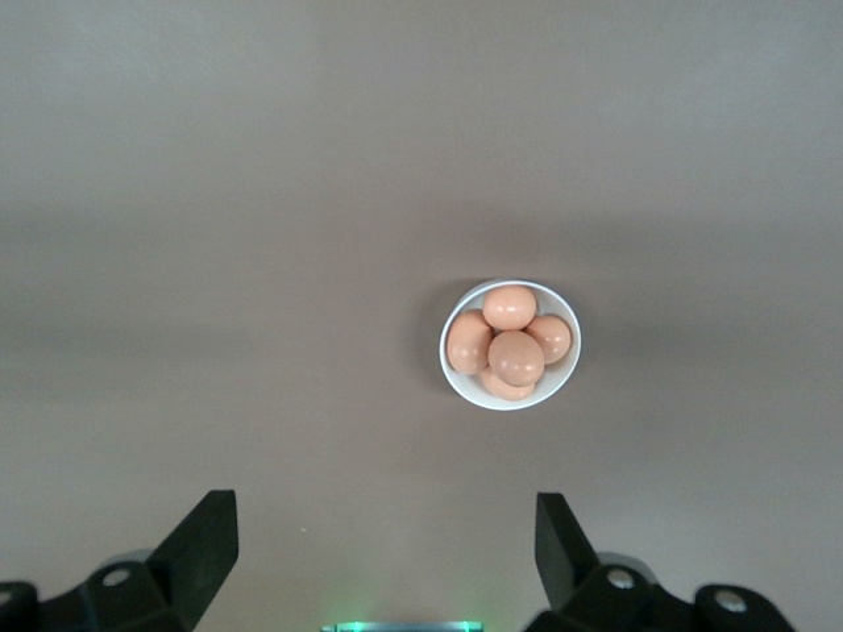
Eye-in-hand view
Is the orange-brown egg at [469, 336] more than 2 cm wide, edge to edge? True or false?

True

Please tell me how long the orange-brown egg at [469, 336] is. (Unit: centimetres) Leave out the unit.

5.4

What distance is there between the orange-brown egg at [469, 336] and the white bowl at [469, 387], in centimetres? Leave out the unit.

5.1

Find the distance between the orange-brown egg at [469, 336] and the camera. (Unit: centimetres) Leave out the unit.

41.7

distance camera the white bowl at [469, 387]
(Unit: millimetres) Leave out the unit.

441

